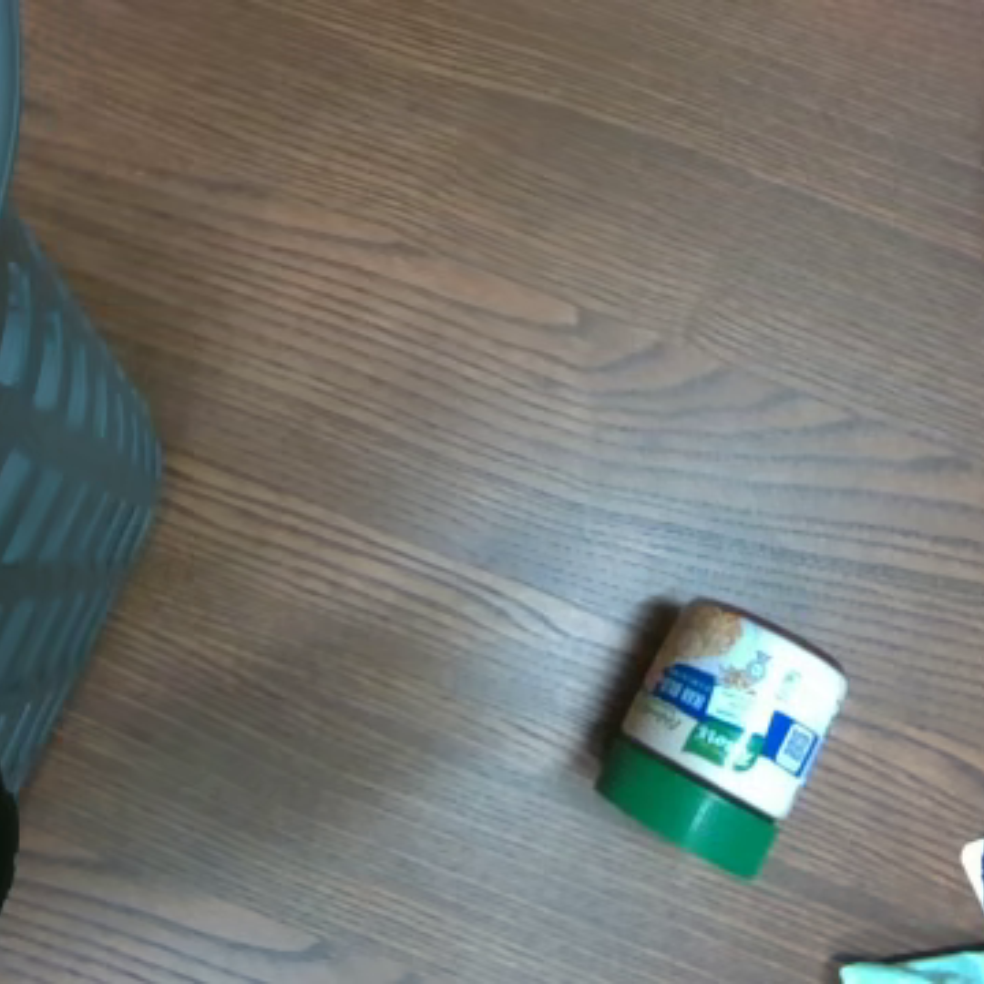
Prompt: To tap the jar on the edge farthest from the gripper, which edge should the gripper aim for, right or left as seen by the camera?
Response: right

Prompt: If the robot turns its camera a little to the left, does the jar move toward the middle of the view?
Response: no

